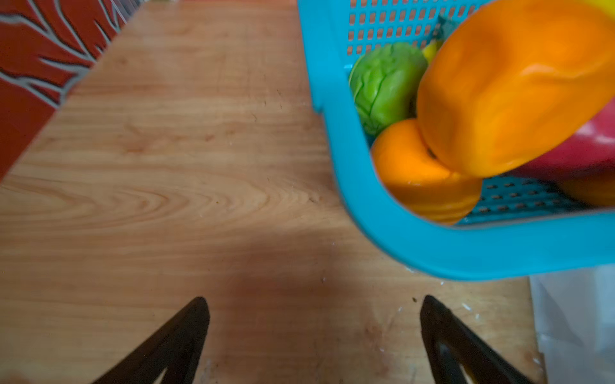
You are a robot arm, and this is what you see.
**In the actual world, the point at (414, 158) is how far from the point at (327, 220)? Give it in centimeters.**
7.6 centimeters.

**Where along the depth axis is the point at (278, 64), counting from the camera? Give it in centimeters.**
26.5 centimeters.

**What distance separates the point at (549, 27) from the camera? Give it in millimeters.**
77 millimeters.

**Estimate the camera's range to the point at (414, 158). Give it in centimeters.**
13.2 centimeters.

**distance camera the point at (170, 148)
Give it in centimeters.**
20.9 centimeters.

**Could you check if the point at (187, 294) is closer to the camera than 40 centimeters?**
Yes.

